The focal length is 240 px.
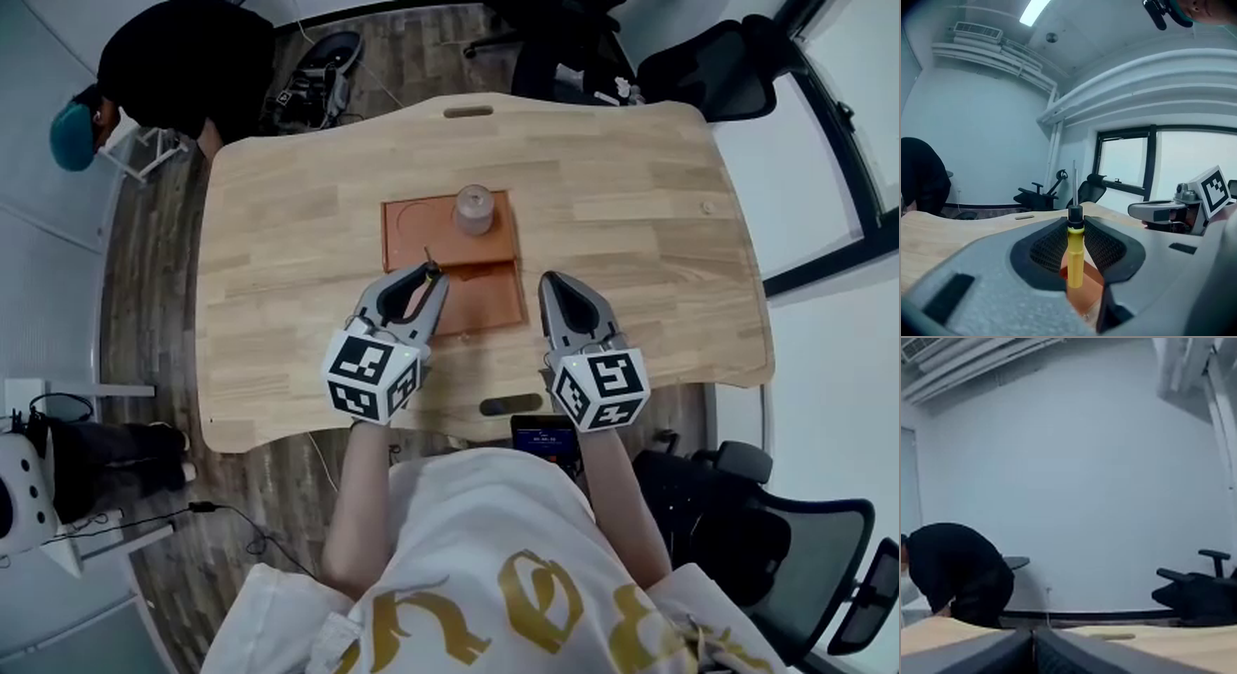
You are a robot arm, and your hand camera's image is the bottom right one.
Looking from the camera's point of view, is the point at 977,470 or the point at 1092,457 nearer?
the point at 1092,457

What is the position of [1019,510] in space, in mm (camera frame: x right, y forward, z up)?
(-483, 2325, -47)

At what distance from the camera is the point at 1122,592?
2097 millimetres

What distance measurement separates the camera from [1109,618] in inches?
82.55

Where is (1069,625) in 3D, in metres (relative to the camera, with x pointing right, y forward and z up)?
(0.020, 2.149, -1.114)

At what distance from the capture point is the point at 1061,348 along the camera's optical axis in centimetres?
225.6

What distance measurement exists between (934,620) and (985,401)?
2363 millimetres

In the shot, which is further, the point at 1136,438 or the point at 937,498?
the point at 937,498

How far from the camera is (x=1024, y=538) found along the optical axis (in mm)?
2314

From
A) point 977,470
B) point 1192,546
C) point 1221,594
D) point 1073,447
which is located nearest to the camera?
point 1221,594

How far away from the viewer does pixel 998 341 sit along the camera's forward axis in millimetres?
1909

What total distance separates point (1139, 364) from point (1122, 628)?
7.329 ft

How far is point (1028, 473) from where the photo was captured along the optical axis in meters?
2.306

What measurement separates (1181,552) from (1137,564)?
374 mm

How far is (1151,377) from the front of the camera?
2.040 m

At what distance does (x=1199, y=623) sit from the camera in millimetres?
1110

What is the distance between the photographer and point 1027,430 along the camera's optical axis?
2.318m

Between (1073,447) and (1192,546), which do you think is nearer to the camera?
(1192,546)

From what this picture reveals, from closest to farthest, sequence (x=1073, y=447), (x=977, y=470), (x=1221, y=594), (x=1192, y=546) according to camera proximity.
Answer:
(x=1221, y=594) < (x=1192, y=546) < (x=1073, y=447) < (x=977, y=470)

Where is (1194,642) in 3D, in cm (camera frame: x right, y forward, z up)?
(29.2, 49.0, -30.5)

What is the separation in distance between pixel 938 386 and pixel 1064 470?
64.94 inches

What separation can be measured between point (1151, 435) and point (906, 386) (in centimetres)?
276.0

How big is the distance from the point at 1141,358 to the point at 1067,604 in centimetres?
240.8
